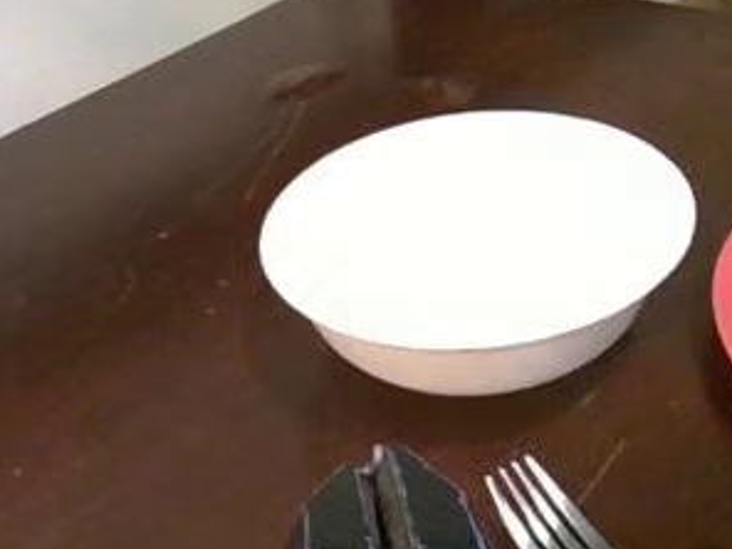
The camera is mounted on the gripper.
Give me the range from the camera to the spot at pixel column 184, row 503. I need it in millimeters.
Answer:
342 millimeters
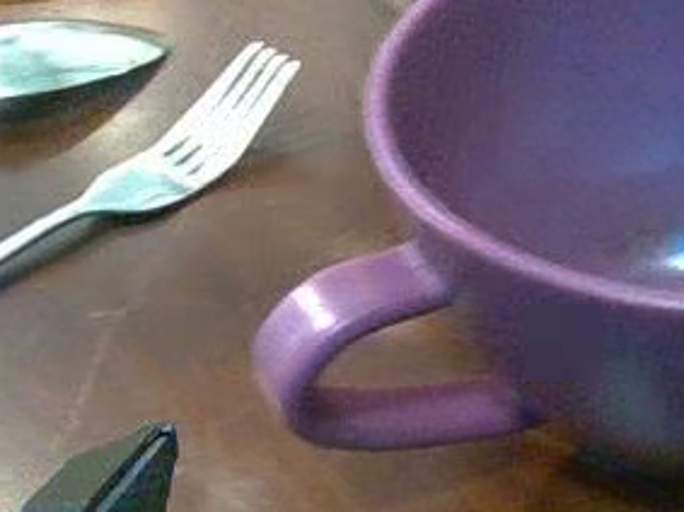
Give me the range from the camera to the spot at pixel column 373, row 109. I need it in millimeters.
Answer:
135 millimeters
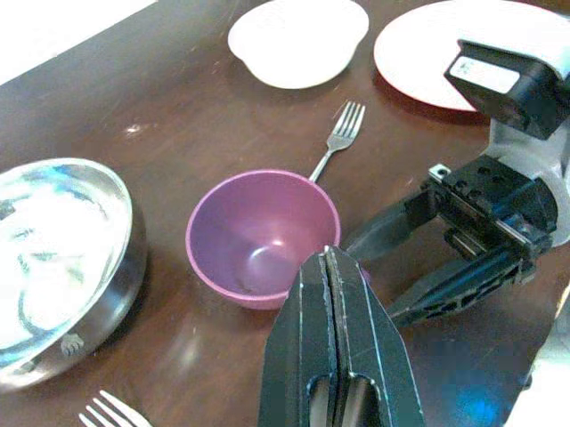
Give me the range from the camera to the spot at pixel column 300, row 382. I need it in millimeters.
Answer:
64 millimeters
